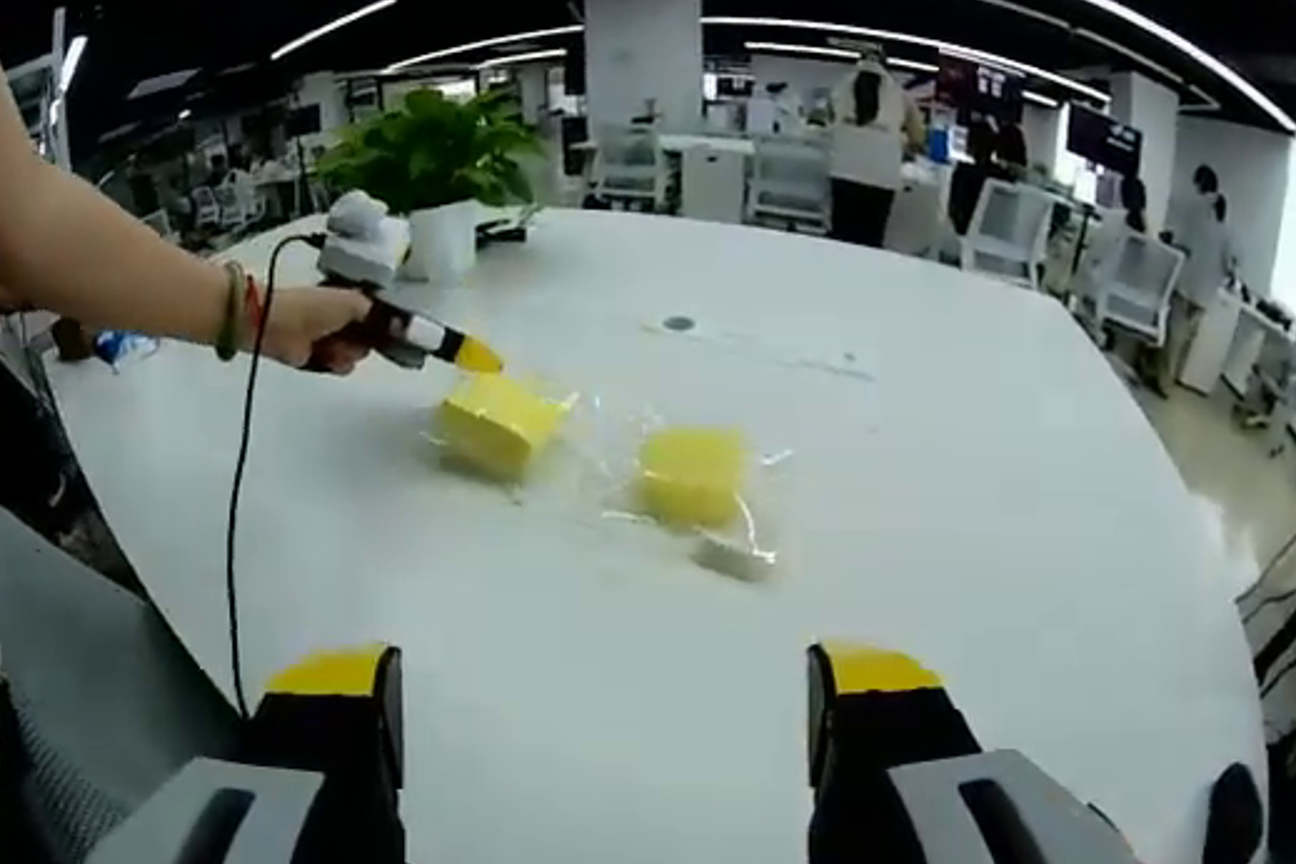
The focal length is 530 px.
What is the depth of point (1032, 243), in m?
1.909
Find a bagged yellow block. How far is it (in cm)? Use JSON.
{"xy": [495, 423], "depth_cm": 40.8}
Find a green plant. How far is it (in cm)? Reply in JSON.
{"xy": [430, 153], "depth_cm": 71.0}
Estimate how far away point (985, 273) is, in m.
2.040
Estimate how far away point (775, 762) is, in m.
0.218
